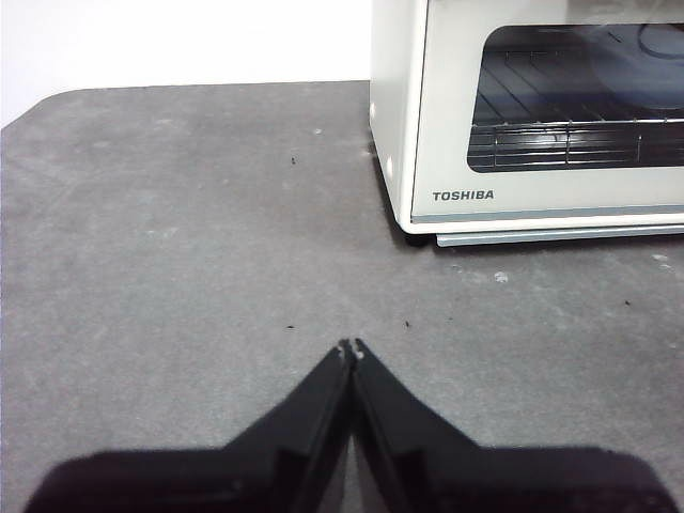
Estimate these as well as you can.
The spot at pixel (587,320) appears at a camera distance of 0.309 metres.
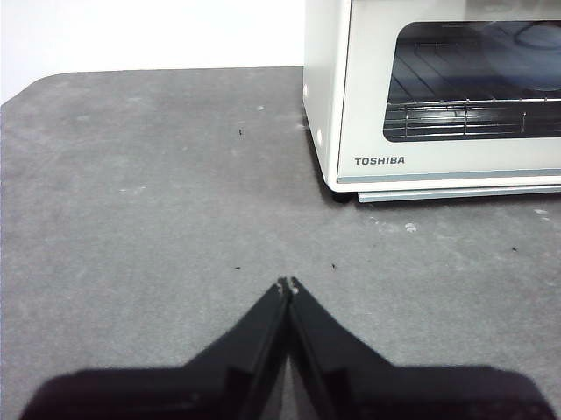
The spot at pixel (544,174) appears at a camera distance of 0.348 metres.
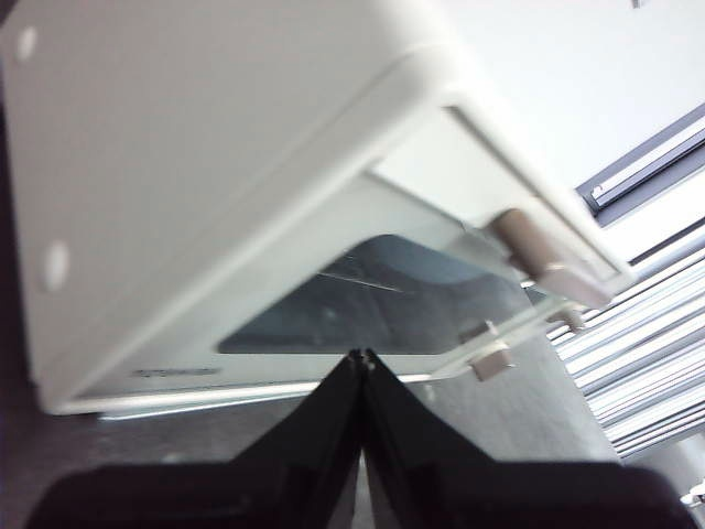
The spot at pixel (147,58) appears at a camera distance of 0.166 metres.
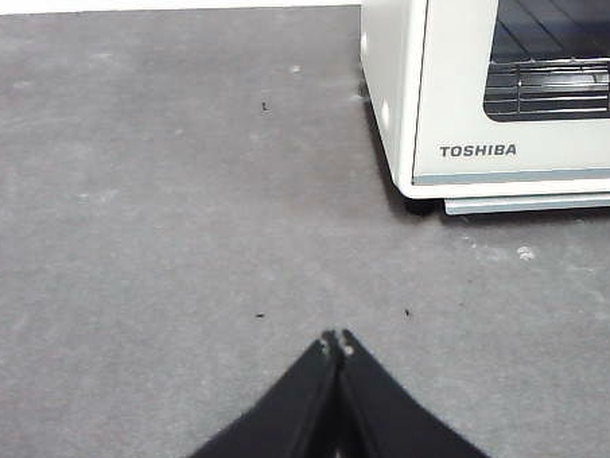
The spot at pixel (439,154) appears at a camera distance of 0.328 metres.
